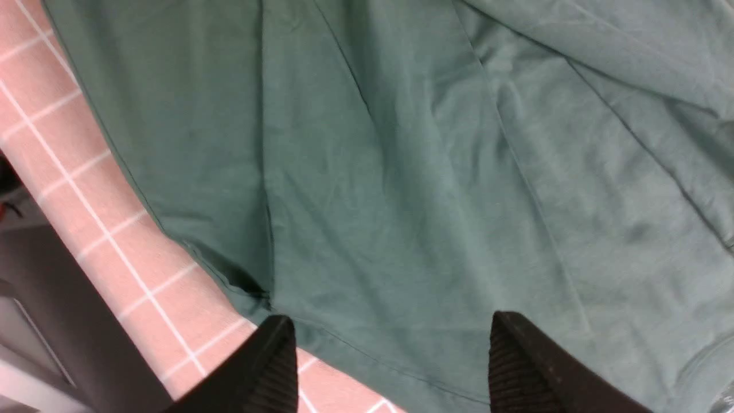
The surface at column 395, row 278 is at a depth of 0.344 m.
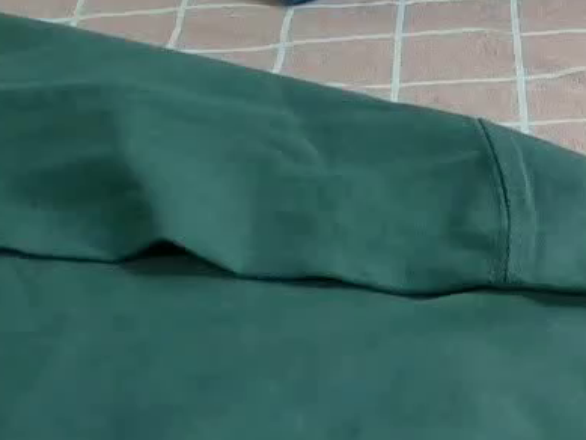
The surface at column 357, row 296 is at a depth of 0.409 m.
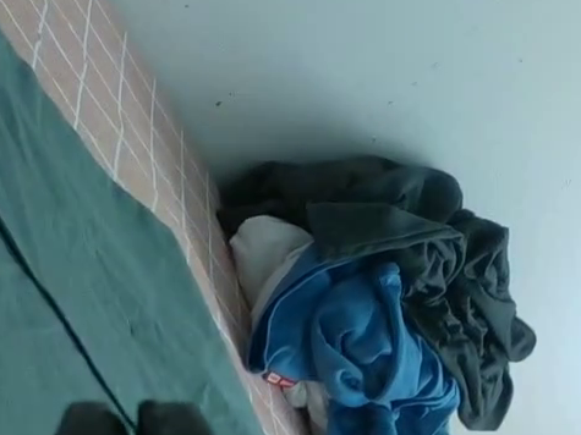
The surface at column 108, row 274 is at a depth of 0.573 m.
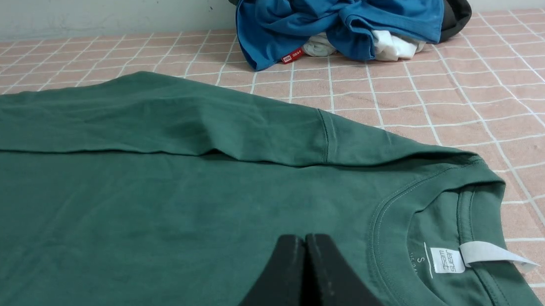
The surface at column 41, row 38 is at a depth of 0.798 m.
